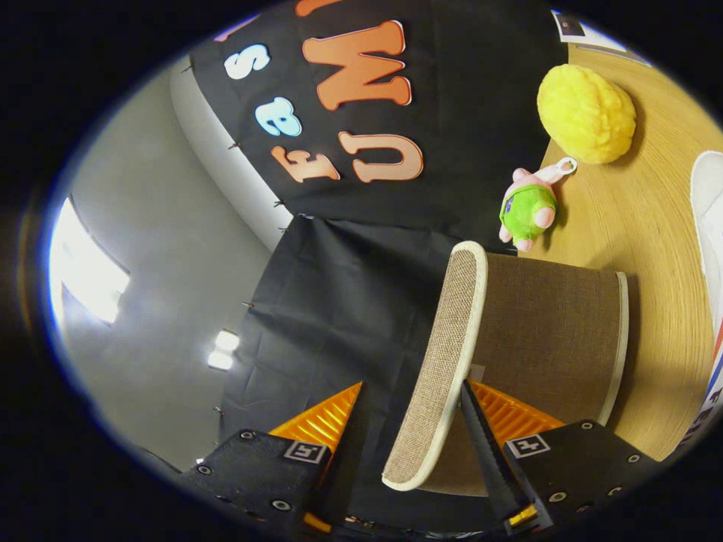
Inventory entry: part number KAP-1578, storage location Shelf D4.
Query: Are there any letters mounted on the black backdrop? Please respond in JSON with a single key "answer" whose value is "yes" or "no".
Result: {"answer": "yes"}
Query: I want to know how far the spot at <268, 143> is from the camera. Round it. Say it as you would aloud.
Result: Thirty-seven inches
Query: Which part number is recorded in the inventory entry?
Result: Part number KAP-1578
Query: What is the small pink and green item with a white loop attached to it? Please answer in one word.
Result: Toy
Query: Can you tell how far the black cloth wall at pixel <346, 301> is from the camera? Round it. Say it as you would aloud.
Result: Forty-five inches
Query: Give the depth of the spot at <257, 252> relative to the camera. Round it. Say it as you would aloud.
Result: One hundred fourteen inches
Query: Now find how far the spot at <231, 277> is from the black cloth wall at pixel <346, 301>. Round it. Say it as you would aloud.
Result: Eighty-two inches
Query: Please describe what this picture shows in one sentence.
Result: A fisheye view shows a gripper with orange fingers at a brown fabric-covered object with pale trim, near a fluffy yellow item and a small pink and green toy on a wooden surface, with colourful letters on a black backdrop.
